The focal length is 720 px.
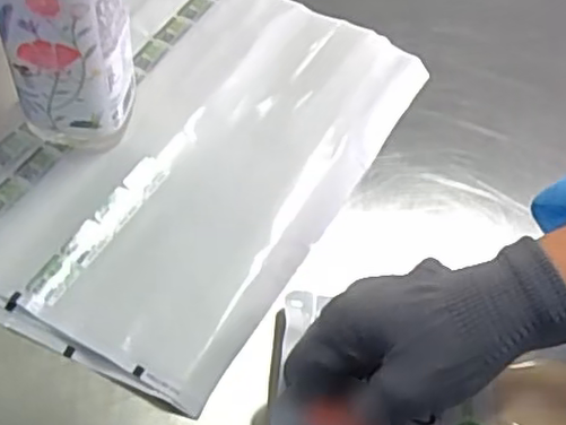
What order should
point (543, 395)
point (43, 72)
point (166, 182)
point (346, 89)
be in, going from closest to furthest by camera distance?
1. point (543, 395)
2. point (43, 72)
3. point (166, 182)
4. point (346, 89)

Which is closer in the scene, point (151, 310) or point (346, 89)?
point (151, 310)

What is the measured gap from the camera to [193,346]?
376 millimetres

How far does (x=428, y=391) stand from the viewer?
0.948 feet

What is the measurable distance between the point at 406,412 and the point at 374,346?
0.030 meters

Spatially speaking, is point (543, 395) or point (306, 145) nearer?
point (543, 395)

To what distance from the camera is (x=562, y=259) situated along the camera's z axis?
0.972 feet

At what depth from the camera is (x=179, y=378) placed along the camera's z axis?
36.5 centimetres

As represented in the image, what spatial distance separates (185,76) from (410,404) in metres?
0.278

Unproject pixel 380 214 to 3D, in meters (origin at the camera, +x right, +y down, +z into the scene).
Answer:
(0.065, 0.001, 0.481)

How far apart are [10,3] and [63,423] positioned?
0.455 meters

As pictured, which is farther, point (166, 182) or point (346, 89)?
point (346, 89)

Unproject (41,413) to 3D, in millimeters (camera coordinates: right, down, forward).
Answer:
(-230, 191, 681)

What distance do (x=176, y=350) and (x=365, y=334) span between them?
11.4 cm

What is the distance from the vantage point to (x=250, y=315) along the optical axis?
393mm

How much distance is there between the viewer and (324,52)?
495 mm

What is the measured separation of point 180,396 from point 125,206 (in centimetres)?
12.1

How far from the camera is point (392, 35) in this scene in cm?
52.4

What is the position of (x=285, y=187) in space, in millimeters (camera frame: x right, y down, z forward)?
(1, -15, 446)

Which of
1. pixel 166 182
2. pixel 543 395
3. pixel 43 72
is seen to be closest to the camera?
pixel 543 395

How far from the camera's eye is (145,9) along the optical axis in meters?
0.516

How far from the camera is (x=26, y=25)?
1.207ft

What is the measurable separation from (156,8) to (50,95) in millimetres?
142
